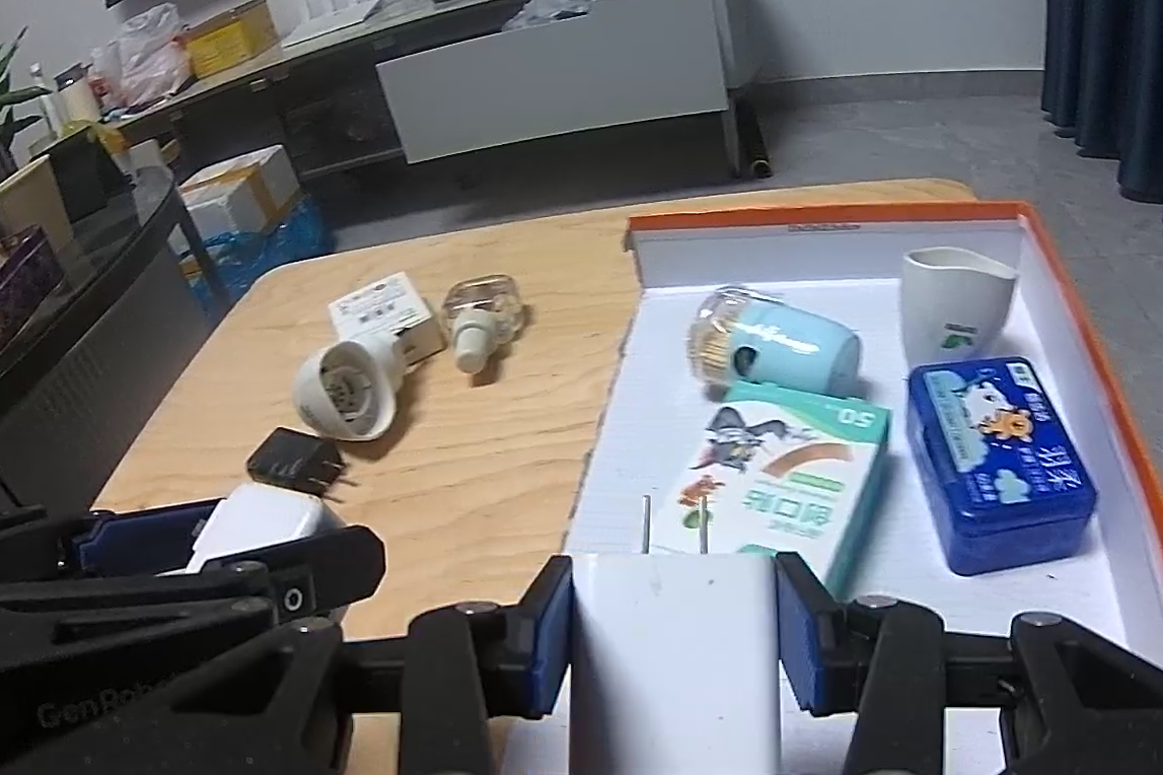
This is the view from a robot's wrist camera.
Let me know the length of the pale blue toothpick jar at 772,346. I'd put the pale blue toothpick jar at 772,346 at 7.7 cm.
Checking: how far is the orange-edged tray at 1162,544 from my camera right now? Its depth is about 21.1 cm.
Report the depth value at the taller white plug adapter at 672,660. About 12.1 cm from the camera.
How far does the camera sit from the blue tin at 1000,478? The camera is 25.5 cm from the blue tin at 1000,478.
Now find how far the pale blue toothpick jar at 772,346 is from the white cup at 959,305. roughly 8.5 cm
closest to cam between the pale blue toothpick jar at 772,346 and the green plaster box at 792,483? The green plaster box, by the look of it.
